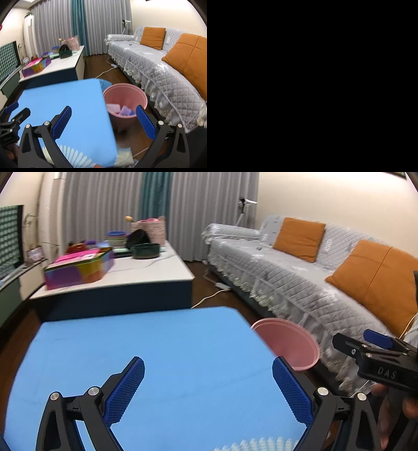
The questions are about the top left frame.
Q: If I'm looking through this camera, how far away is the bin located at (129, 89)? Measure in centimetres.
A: 49.9 cm
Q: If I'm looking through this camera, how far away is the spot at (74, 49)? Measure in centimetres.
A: 89.1 cm
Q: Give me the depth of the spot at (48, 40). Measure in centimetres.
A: 163.1 cm
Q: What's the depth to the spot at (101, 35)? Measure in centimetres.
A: 192.9 cm
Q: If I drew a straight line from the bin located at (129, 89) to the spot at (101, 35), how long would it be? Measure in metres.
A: 2.015 m
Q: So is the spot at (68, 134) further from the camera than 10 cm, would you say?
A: Yes
